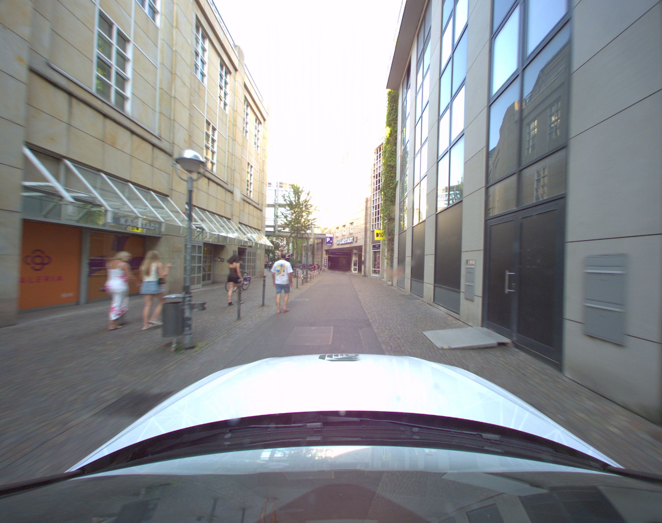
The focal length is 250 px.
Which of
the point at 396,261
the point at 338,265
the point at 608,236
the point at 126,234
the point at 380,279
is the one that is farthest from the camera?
the point at 338,265

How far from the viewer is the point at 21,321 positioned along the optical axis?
5309 millimetres

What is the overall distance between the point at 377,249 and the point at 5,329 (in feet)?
71.5

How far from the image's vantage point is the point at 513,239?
4.42 metres

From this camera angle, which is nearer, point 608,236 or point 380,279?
point 608,236

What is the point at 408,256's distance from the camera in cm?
1191

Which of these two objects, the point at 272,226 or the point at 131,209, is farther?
the point at 272,226

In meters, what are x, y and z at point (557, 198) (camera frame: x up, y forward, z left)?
(0.85, 3.49, -3.14)

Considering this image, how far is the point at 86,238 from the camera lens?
7.46 m

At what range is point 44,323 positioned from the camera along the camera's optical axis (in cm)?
547

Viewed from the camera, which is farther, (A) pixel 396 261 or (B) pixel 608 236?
(A) pixel 396 261

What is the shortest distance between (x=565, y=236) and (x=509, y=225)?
1334mm

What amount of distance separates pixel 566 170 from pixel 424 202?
21.4 feet

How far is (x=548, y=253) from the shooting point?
12.0 ft

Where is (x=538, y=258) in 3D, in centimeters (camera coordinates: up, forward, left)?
(3, 381, -312)

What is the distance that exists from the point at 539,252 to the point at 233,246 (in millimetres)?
14765

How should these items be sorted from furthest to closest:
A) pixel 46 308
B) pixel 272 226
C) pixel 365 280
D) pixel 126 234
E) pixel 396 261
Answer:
pixel 272 226, pixel 365 280, pixel 396 261, pixel 126 234, pixel 46 308

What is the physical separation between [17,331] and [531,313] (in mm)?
9552

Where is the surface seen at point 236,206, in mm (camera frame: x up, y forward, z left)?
(3270, 15399, 6155)

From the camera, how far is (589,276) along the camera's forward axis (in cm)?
297

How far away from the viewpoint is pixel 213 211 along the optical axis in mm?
12876

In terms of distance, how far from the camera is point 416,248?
10708mm

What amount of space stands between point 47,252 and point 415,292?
12.0 meters
